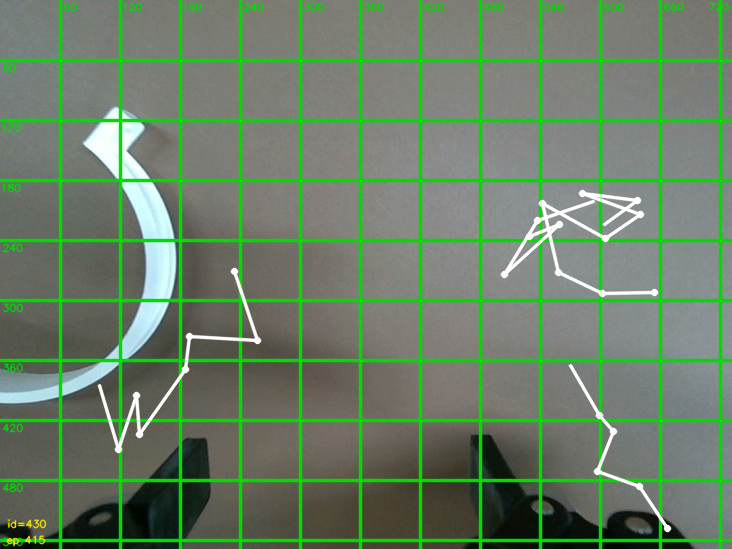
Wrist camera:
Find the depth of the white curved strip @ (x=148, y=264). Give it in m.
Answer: ~0.235 meters
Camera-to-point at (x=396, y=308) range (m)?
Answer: ~0.272 meters
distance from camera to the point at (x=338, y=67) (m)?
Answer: ~0.248 meters
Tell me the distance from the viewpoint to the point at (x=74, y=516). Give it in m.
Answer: ~0.274 meters
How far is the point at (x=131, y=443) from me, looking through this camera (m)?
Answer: ~0.270 meters
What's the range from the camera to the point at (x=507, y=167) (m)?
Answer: ~0.264 meters
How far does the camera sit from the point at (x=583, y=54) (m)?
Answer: ~0.258 meters
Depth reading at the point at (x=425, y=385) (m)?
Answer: ~0.281 meters
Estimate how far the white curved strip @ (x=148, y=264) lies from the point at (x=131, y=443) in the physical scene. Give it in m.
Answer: ~0.118 meters
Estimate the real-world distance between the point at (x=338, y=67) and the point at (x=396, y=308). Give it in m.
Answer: ~0.142 meters
